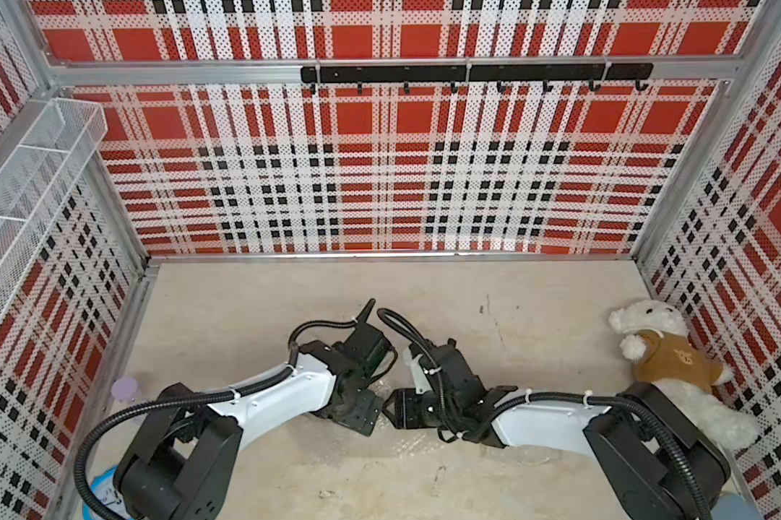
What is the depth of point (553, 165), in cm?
110.0
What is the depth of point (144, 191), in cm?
113.3
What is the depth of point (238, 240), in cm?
125.6
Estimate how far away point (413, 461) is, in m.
0.92
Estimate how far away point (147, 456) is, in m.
0.50
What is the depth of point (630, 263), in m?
1.25
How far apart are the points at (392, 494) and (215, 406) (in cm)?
46.6
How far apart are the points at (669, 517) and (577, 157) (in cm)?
79.4
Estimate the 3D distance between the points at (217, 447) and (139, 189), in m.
0.83
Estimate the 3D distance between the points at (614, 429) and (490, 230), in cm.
80.7
